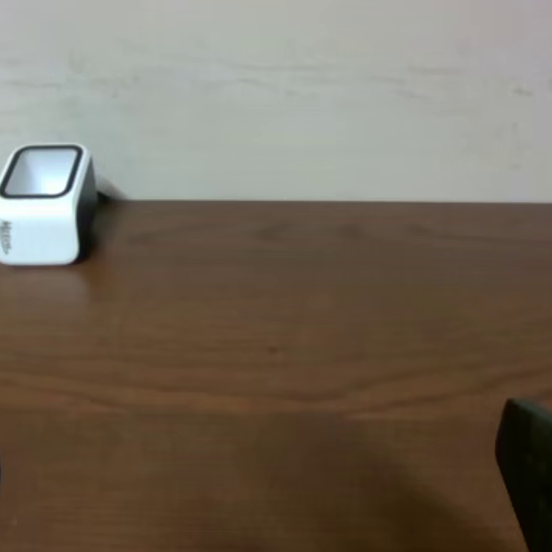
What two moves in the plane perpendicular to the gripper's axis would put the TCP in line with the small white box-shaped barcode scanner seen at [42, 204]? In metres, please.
Move the gripper 0.181 m left and 0.062 m down.

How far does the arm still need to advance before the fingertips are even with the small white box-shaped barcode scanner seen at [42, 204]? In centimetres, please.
Approximately 37.5 cm.

